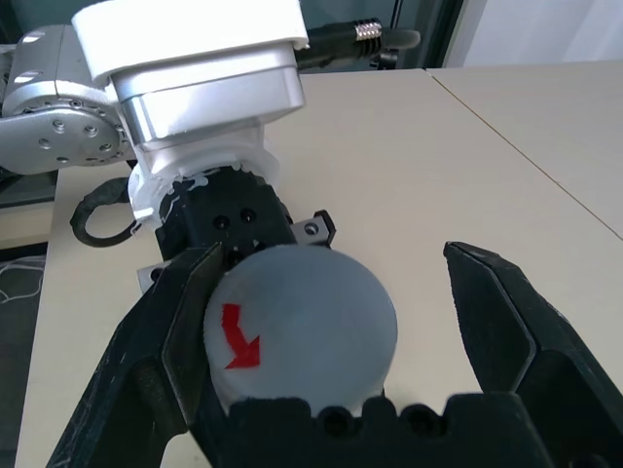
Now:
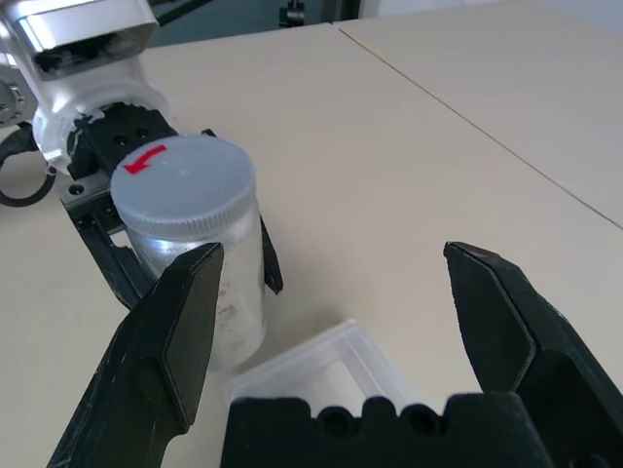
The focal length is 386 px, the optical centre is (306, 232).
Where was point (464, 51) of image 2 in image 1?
[572, 110]
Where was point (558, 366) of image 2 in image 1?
on the gripper
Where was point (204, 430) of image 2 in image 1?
out of view
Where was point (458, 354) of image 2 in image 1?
out of view
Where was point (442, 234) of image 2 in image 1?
hidden
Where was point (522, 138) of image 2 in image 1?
out of view
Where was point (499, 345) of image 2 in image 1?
on the gripper
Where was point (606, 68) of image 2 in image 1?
out of view
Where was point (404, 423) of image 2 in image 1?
on the gripper
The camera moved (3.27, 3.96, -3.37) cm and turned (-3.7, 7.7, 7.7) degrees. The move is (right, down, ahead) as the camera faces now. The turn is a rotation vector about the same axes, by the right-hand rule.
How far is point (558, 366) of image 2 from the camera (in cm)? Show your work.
In image 1: it moves with the camera, so can't triangulate
Estimated depth ≈ 7.5 cm
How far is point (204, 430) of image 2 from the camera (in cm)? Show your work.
In image 1: out of view, so can't triangulate
Estimated depth ≈ 26.2 cm
